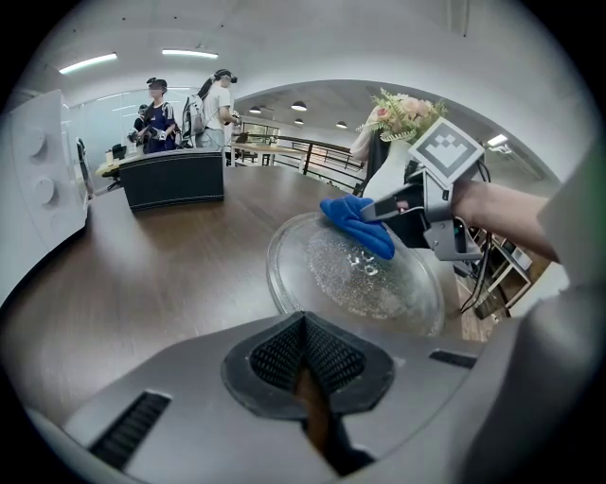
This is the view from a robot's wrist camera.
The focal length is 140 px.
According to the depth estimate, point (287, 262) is 6 inches from the camera.
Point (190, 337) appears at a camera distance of 3 inches.
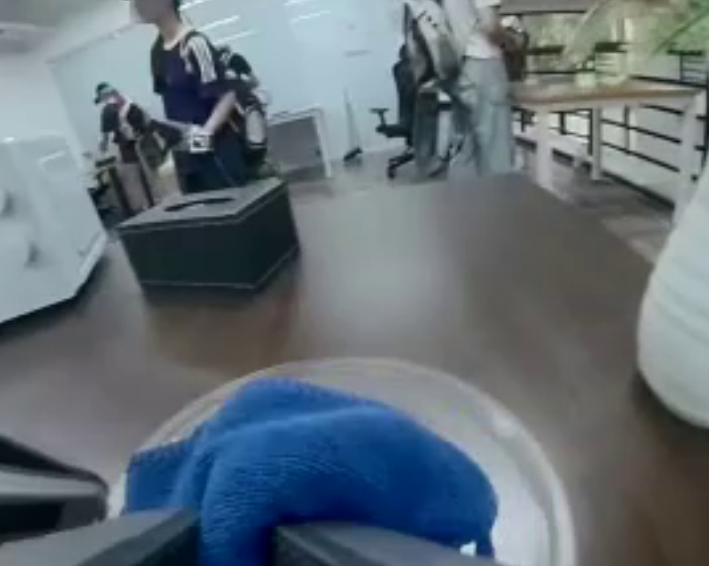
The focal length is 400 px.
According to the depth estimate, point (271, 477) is 3 inches from the camera.
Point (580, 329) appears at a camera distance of 12 inches.
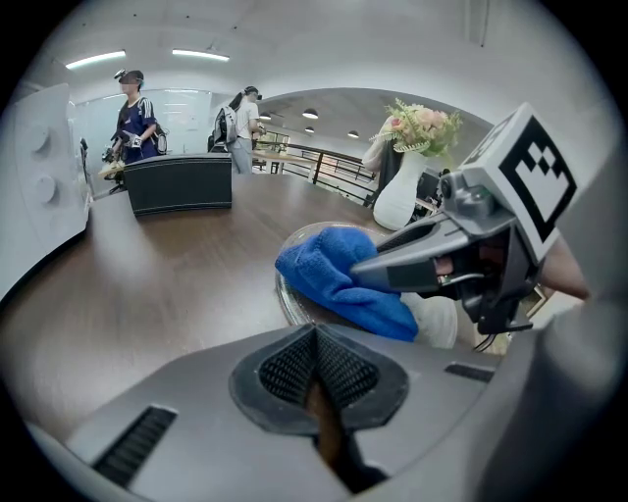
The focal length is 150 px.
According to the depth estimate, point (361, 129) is 140 inches from the camera.
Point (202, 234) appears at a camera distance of 7 inches.
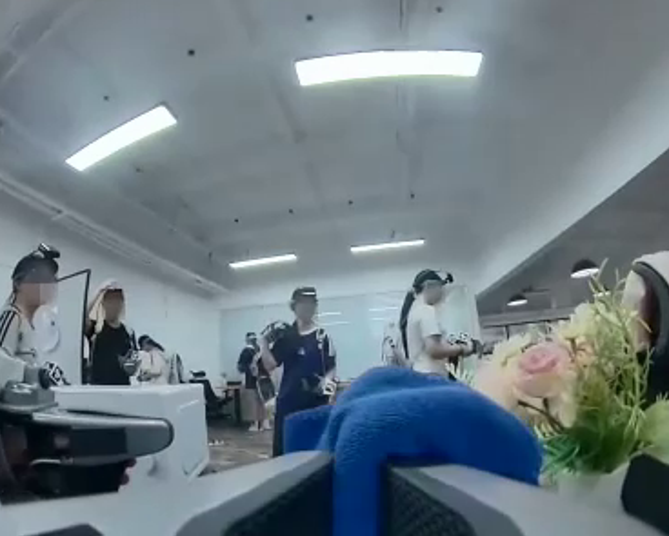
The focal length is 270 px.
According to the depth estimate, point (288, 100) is 112 inches from the camera.
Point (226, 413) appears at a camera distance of 170 inches.
